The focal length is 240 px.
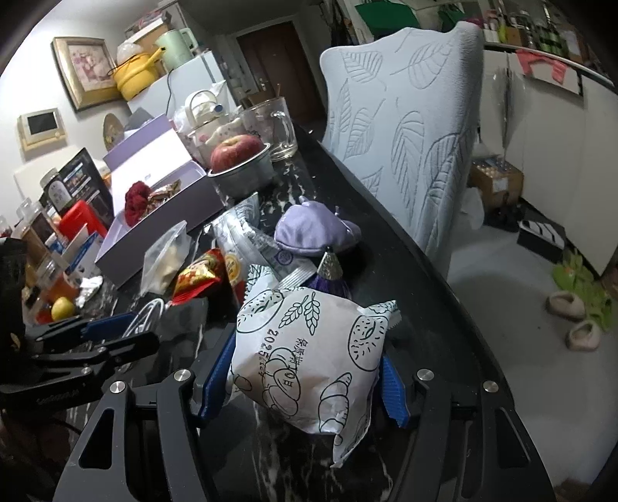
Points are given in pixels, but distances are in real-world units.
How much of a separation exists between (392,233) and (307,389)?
150 millimetres

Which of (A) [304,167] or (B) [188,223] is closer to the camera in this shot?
(B) [188,223]

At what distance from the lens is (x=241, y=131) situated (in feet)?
1.518

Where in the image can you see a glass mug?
[278,128]

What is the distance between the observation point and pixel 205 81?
81.4 centimetres

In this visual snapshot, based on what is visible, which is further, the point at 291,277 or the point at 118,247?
the point at 118,247

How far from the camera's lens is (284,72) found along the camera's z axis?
279.7 cm

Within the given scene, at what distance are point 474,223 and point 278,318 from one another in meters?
1.394

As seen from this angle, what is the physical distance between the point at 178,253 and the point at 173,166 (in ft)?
1.106

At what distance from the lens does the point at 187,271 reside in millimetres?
180

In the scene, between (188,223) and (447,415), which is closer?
(447,415)

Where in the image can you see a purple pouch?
[313,230]

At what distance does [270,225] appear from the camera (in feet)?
0.828

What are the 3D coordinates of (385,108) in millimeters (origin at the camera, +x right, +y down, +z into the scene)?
(139, -266, 327)

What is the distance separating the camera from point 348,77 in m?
0.390

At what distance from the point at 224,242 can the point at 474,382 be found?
195 mm

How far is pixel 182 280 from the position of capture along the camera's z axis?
0.585ft

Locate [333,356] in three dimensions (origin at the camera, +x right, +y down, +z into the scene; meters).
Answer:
(0.011, 0.034, 0.083)

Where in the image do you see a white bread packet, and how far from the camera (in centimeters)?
[309, 348], 8.4 centimeters

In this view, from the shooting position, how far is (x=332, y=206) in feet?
0.794
